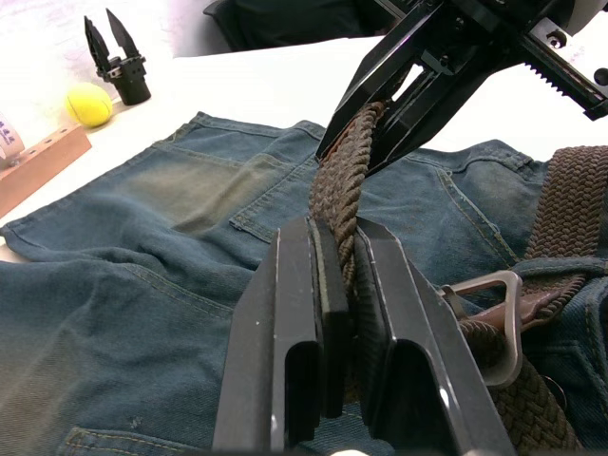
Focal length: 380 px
Q1. Depth difference? pixel column 103, row 170 vs. pixel column 112, row 231. [meters] Digits only.
A1. 0.131

Q2. 0.3 m: is pixel column 39, row 71 farther than that from the camera?
A2. yes

Q3. Give the 3D distance separating pixel column 189, row 28 and pixel column 186, row 340. [meters] Digits only.
A3. 0.861

Q4. Has pixel column 186, row 340 got more than 0.1 m of space between it and the camera?
A4. yes

Q5. Depth reading at pixel column 356, row 283 in meters? Digits only.
A5. 0.072

Q6. need distance pixel column 356, row 283 to pixel column 220, row 226
[meters] Digits only.
A6. 0.272

Q7. Find the distance between pixel column 189, row 28 and the camera. [meters] Digits only.
A7. 0.879

